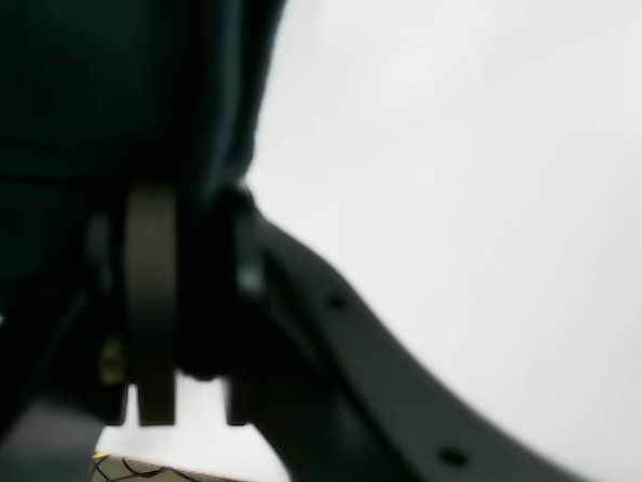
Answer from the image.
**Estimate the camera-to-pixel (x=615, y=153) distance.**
Approximately 118 mm.

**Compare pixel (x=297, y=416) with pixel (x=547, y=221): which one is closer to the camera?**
Pixel (x=297, y=416) is closer.

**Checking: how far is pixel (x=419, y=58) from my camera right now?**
The camera is 115 mm from pixel (x=419, y=58).

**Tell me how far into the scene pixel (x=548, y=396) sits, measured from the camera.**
Estimated at 131 mm.

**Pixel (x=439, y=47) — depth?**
115 mm.

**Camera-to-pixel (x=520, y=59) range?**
About 115 mm from the camera.

